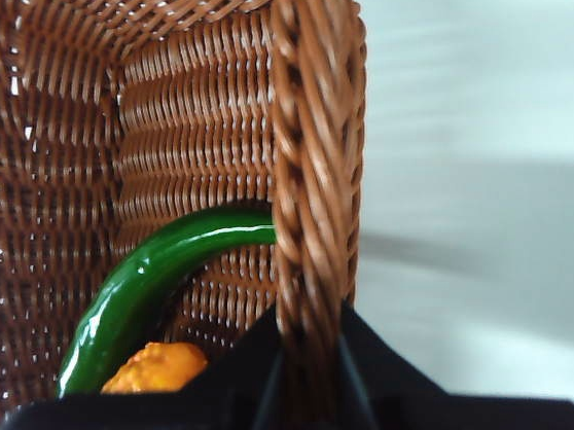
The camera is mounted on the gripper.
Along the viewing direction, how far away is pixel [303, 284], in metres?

~0.104 meters

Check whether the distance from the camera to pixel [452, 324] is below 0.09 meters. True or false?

false

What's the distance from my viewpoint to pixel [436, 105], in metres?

~0.206 meters

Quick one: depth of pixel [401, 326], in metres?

~0.213 meters

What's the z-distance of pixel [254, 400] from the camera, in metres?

~0.062 meters

